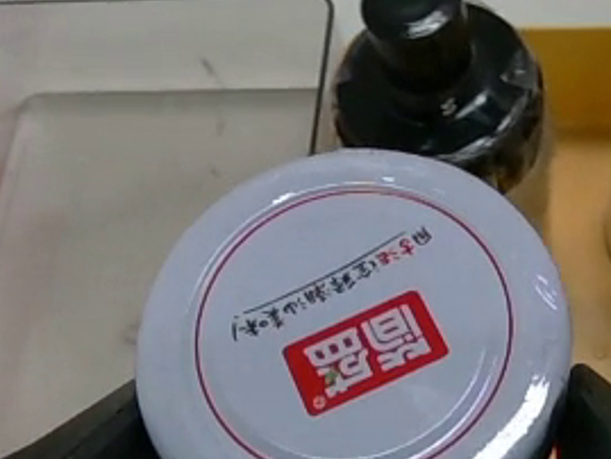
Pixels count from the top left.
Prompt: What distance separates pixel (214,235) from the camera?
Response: 0.133 m

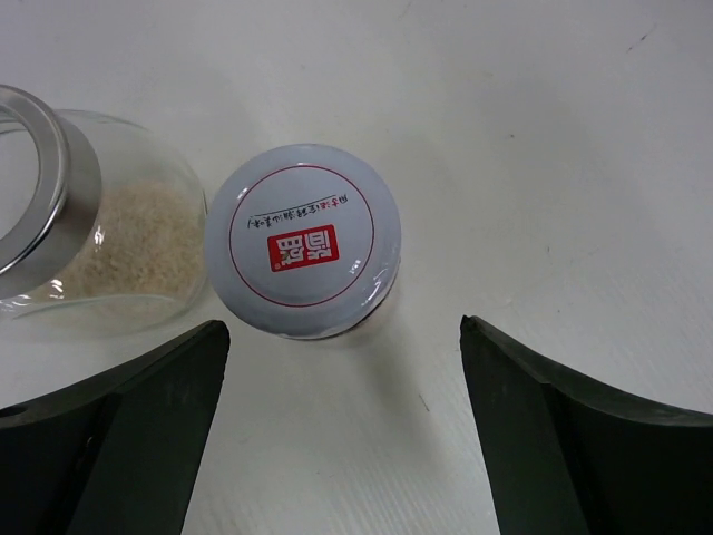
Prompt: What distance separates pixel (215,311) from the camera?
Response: 0.227 m

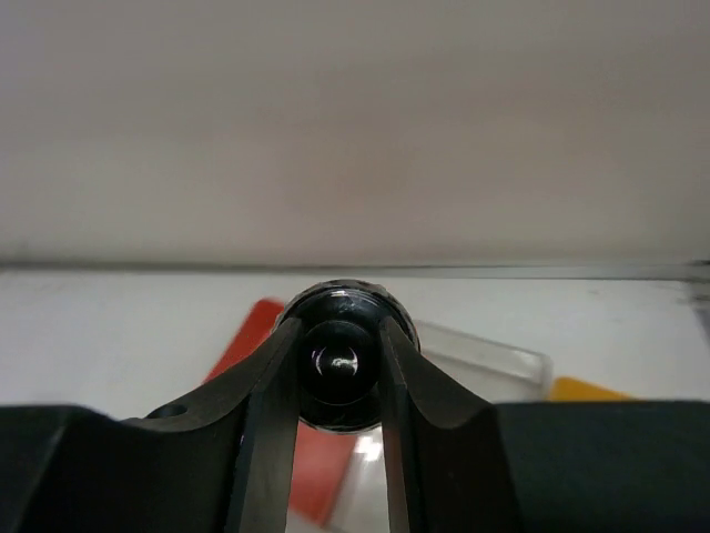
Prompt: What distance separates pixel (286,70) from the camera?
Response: 0.425 m

